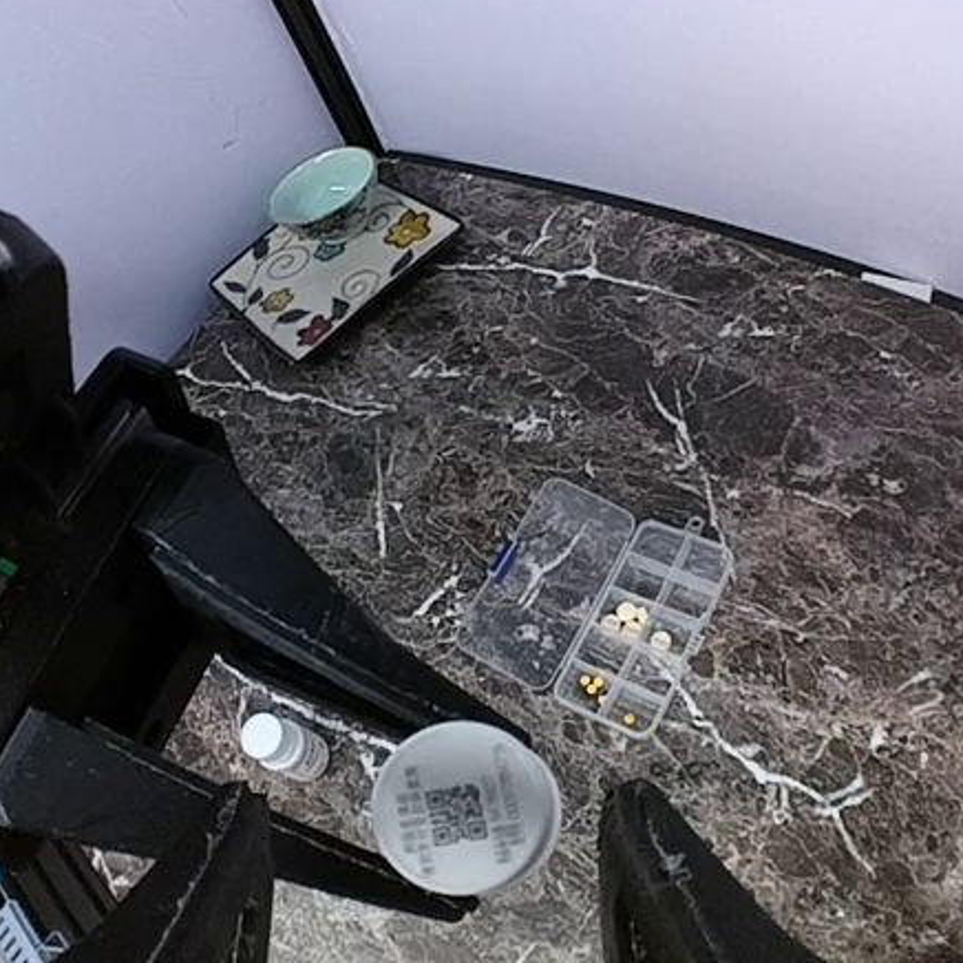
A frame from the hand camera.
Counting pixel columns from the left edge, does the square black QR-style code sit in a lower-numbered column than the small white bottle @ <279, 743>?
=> No
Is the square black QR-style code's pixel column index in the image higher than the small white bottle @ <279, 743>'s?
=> Yes
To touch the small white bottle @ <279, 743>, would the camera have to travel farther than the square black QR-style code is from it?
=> Yes
